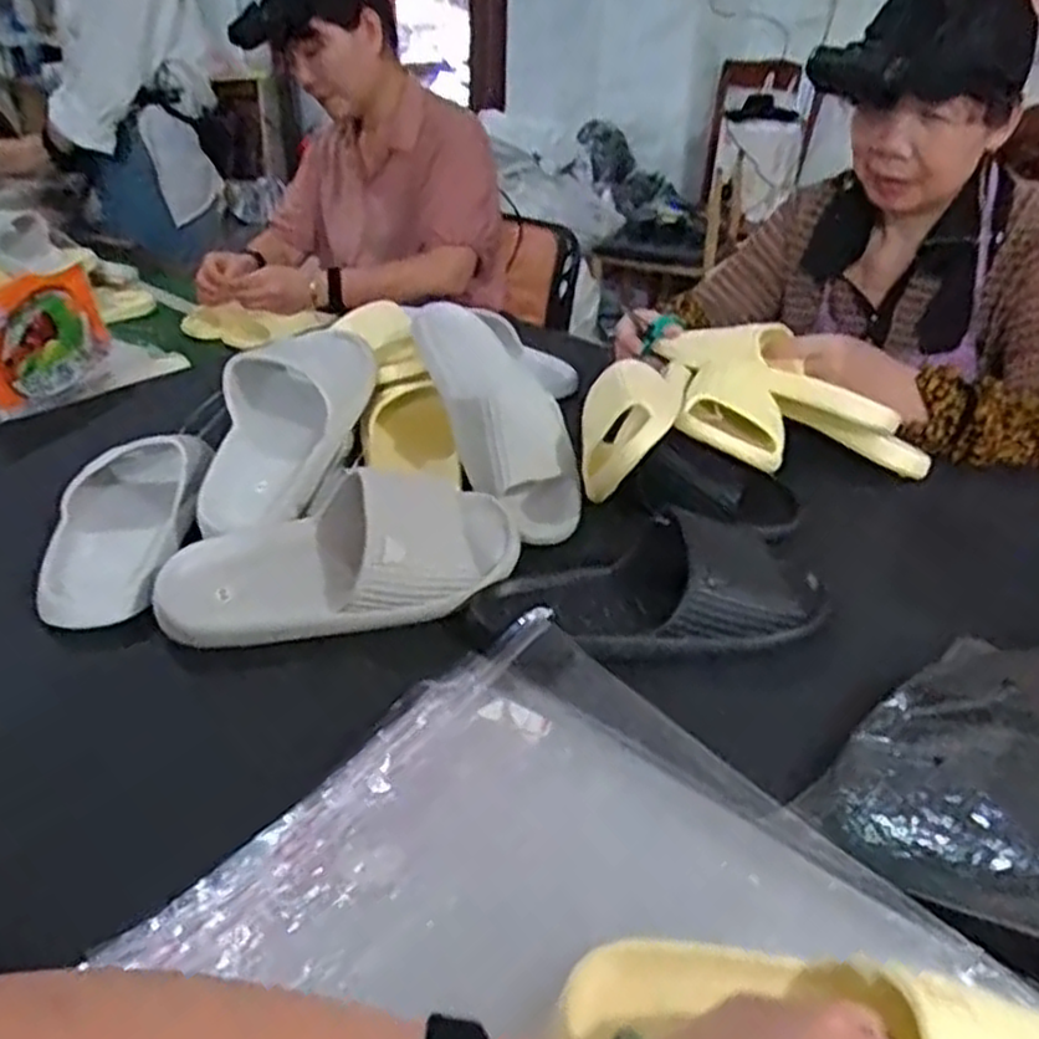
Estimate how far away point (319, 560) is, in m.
0.633
